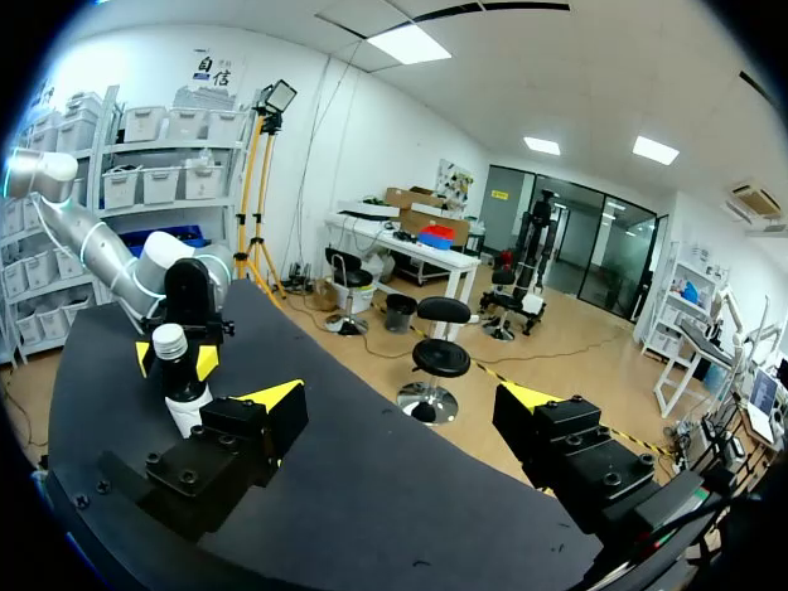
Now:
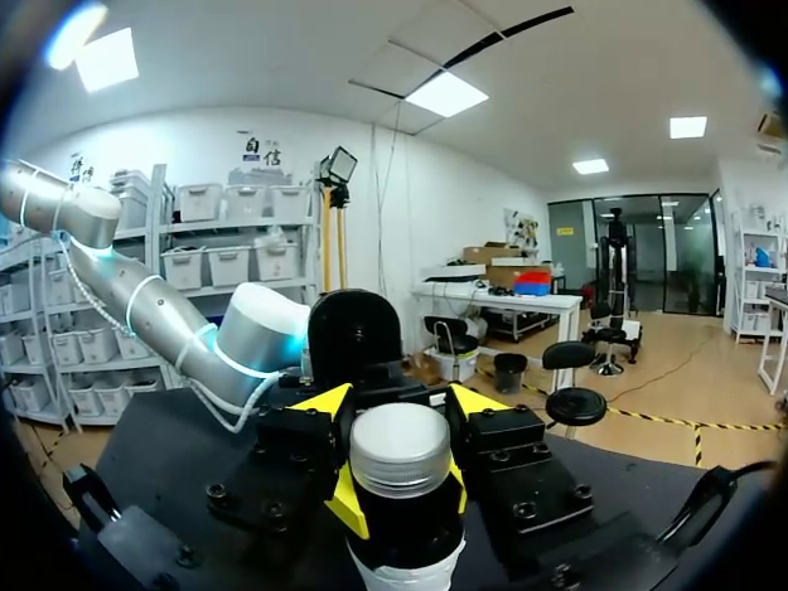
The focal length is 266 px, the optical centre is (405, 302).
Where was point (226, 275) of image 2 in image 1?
[156, 193]
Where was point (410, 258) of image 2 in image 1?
[332, 189]
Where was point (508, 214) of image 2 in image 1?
[444, 165]
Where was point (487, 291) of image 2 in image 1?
[391, 234]
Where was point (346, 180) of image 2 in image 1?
[281, 110]
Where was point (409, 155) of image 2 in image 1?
[357, 90]
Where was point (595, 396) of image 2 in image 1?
[462, 354]
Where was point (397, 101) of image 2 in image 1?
[358, 40]
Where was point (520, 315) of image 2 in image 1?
[427, 261]
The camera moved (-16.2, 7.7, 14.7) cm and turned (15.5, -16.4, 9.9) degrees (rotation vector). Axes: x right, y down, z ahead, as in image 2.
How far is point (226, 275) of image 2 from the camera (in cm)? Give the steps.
Match in image 1: (156, 193)
Lens distortion: too large to triangulate
Depth ≈ 134.0 cm
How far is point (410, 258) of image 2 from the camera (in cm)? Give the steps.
Match in image 1: (332, 189)
Lens distortion: too large to triangulate
Depth ≈ 253.4 cm
